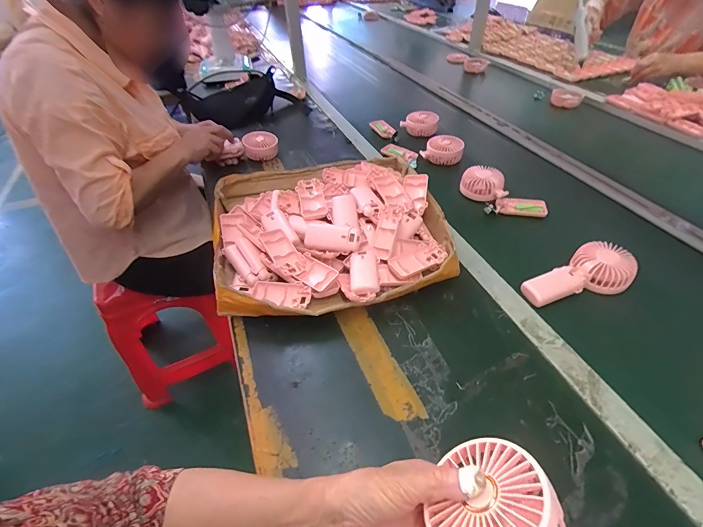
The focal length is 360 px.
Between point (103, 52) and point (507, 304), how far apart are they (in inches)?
36.33

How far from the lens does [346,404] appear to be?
458 mm

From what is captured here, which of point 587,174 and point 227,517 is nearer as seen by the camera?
point 227,517

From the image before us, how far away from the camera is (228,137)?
91.8 centimetres

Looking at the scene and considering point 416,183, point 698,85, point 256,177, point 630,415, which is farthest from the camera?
point 698,85

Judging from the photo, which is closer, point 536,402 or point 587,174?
point 536,402

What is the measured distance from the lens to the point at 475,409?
1.469 ft

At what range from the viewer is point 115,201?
68.6cm

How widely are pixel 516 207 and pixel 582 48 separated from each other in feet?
3.272

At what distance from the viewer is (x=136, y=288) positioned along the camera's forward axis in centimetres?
98.5

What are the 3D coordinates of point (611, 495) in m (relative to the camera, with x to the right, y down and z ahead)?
(0.276, 0.247, 0.379)

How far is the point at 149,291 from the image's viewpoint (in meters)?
1.003

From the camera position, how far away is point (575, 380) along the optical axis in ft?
1.533

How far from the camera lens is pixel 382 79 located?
163.8cm

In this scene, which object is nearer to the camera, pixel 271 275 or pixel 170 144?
pixel 271 275

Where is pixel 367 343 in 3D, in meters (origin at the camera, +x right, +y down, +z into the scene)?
(0.024, 0.118, 0.524)

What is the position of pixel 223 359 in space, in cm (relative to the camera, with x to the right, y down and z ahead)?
(-45.2, 34.0, 125.9)

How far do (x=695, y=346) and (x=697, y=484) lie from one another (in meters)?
0.345

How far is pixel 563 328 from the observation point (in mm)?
725

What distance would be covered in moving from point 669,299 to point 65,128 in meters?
1.132

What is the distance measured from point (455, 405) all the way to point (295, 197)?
18.59 inches

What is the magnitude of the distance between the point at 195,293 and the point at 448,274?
0.777 m

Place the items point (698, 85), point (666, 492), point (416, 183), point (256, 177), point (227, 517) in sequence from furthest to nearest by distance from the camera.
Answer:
point (698, 85) → point (256, 177) → point (416, 183) → point (666, 492) → point (227, 517)
